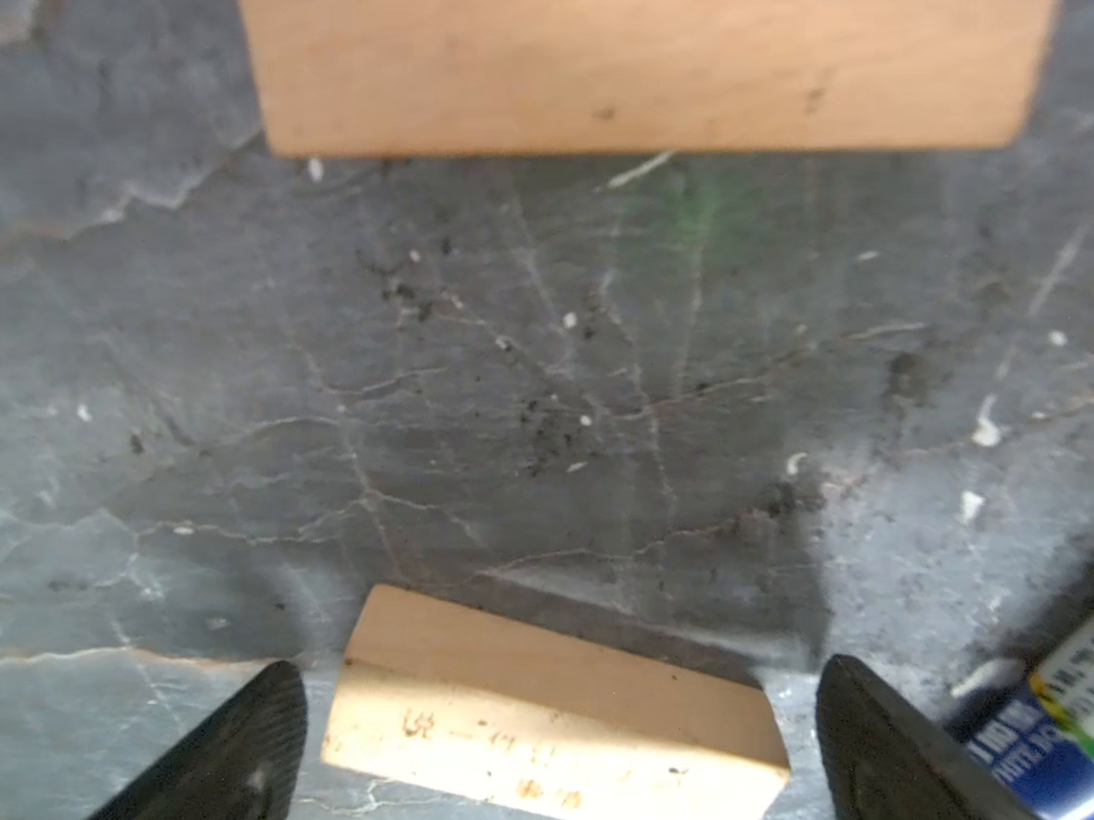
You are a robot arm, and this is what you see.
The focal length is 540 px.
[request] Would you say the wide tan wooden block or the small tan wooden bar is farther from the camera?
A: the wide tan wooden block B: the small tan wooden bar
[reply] B
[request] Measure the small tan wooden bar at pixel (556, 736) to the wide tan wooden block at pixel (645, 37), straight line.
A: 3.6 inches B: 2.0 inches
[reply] A
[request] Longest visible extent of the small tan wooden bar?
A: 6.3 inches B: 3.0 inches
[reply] B
